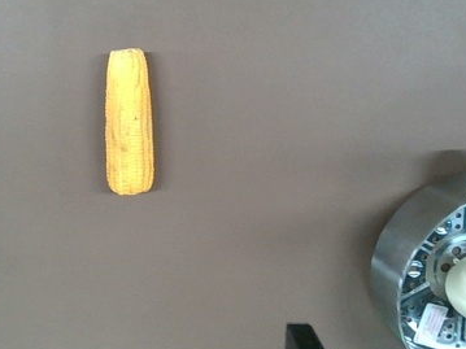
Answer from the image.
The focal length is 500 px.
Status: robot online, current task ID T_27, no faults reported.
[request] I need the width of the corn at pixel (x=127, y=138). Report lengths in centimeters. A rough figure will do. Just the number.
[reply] 5
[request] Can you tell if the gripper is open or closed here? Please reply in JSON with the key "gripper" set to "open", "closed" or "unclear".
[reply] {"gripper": "unclear"}
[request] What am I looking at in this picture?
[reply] A yellow ear of corn lies on a plain grey-brown surface, with part of a round metallic mechanism at the right edge and a small dark object at the bottom edge.
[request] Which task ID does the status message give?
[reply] The current task ID is T_27.
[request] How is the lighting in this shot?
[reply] The lighting is fairly soft and even, with gentle shadows.
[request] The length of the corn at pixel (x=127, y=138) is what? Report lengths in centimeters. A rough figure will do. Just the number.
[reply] 15
